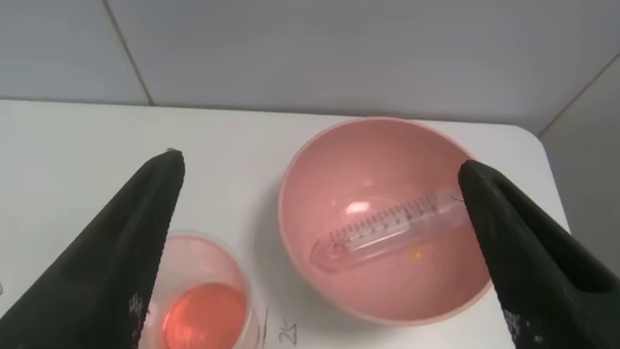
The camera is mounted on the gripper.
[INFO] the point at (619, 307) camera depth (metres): 0.07
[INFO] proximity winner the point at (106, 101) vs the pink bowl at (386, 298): pink bowl at (386, 298)
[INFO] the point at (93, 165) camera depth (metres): 0.34
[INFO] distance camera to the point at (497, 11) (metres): 0.28
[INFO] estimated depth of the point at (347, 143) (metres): 0.30
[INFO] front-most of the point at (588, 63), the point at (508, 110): point at (588, 63)
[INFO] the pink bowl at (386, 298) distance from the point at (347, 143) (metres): 0.12
